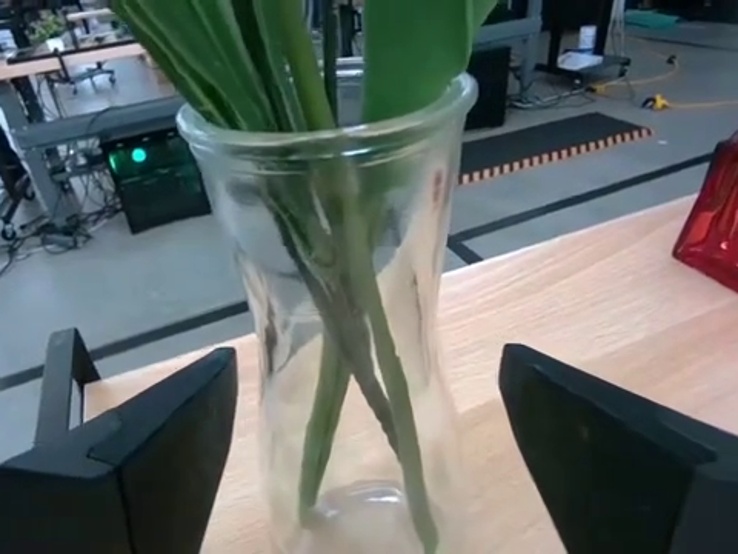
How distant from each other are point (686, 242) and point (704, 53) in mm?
5070

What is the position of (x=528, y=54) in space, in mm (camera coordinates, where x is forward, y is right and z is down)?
(3443, 1061, -1492)

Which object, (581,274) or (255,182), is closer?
(255,182)

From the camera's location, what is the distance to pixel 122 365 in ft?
5.597

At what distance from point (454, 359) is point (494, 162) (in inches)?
107.07

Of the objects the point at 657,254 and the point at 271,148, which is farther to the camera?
the point at 657,254

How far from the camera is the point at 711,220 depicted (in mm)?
271

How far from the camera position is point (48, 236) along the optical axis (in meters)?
2.473

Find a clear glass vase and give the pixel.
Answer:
[292, 231]

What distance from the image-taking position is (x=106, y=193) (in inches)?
103.53

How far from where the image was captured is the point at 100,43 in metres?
2.315

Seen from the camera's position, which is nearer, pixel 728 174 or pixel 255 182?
pixel 255 182

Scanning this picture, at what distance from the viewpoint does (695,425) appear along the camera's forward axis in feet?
0.237

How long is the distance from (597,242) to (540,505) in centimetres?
18.5

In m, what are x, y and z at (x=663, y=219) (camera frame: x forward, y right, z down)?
(0.328, 0.184, -0.036)

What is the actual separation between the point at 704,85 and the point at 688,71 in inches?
13.53

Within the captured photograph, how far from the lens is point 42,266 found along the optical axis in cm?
229.2

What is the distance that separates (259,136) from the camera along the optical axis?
0.272 ft
